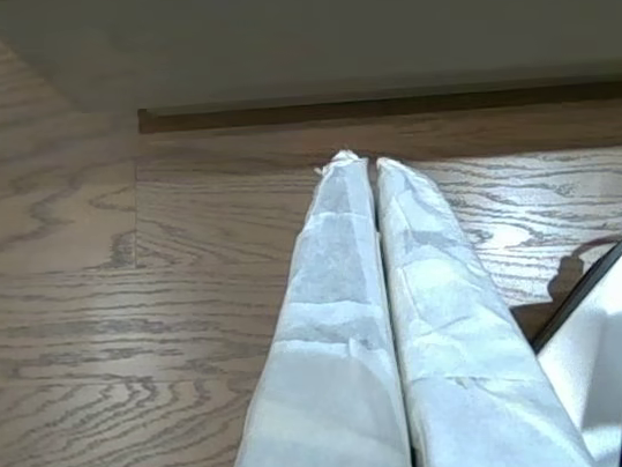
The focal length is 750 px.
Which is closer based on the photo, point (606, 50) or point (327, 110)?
point (606, 50)

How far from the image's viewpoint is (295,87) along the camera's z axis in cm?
78.9

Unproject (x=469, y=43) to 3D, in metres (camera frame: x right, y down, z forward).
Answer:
(0.153, -0.184, 0.727)

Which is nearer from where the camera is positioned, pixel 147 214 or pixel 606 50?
pixel 606 50

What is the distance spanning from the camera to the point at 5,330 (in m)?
0.861

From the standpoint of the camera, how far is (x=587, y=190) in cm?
84.6

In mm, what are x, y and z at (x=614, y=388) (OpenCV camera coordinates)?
(230, 118, 570)

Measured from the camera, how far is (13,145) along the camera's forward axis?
2.964ft

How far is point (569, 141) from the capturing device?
857mm

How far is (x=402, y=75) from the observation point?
780mm

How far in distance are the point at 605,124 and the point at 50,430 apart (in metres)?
0.718

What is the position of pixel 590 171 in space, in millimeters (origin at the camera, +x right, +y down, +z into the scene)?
(316, -70, 849)

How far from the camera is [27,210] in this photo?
2.907ft

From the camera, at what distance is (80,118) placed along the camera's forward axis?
904 mm

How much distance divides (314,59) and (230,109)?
18.9cm

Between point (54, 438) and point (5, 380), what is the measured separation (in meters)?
0.089

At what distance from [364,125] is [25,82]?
1.378 feet

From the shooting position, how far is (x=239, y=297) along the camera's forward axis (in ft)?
2.778

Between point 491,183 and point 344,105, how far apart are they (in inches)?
7.50

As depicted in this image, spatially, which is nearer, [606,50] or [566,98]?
[606,50]

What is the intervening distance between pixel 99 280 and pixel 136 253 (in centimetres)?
5.2
